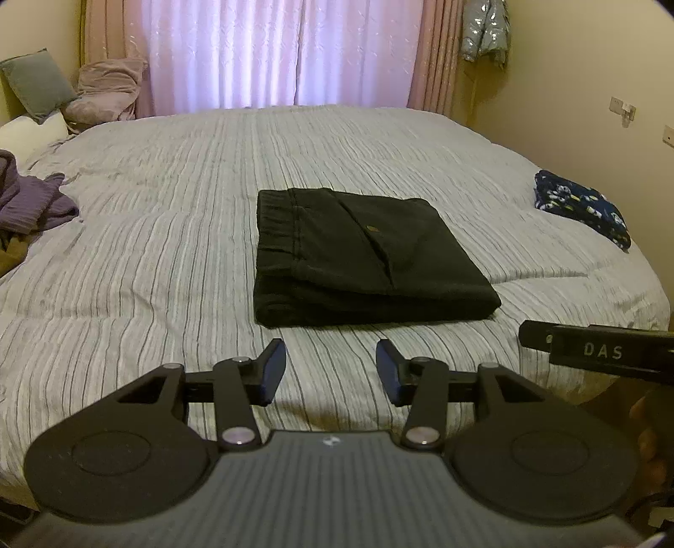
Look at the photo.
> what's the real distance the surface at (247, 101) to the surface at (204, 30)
about 57.7 cm
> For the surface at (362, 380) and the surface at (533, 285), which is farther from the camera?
the surface at (533, 285)
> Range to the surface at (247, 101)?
about 173.9 cm
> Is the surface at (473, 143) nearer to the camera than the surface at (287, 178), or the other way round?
the surface at (287, 178)
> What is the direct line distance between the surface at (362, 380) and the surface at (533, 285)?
about 31.5 cm
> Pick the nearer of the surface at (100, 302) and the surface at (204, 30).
the surface at (100, 302)
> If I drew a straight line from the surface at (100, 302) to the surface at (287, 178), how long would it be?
about 47.2 cm
